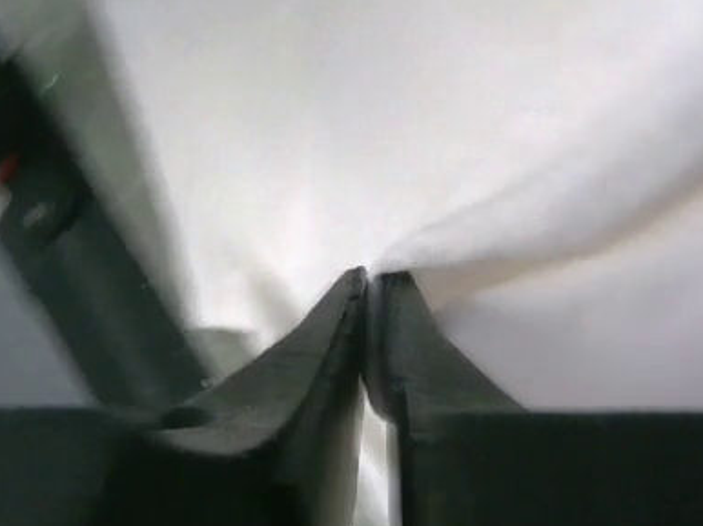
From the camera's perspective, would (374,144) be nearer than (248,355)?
Yes

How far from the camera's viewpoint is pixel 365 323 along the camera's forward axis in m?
0.12

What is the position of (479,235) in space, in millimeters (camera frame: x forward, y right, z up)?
(318, 58, 12)

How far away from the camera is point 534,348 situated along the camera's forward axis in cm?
31.8

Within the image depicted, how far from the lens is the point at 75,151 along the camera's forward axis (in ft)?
1.57

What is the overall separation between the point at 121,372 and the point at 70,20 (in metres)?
0.23

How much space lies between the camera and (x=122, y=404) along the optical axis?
19.90 inches

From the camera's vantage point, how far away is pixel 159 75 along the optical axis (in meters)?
0.42

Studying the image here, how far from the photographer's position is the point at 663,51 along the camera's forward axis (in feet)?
0.83

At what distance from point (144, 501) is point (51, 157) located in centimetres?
49.8

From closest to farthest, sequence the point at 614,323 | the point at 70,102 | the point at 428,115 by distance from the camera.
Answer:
the point at 614,323 → the point at 428,115 → the point at 70,102

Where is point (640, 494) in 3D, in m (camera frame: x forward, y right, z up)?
(0.032, 0.013, -0.010)

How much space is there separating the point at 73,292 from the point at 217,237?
15.1cm

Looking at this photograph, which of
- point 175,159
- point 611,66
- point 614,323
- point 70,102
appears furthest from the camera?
point 70,102

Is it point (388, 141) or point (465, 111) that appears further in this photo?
point (388, 141)

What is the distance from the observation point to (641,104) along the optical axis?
263 mm

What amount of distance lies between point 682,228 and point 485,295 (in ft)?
0.31

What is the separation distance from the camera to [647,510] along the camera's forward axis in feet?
0.10

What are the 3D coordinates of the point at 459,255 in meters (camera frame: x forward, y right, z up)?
(0.327, 0.050, 0.004)

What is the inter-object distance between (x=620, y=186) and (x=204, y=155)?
23.4 cm

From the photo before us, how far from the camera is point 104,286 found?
0.49 m

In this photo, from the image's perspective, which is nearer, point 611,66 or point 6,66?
point 611,66

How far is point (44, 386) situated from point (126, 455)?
587mm
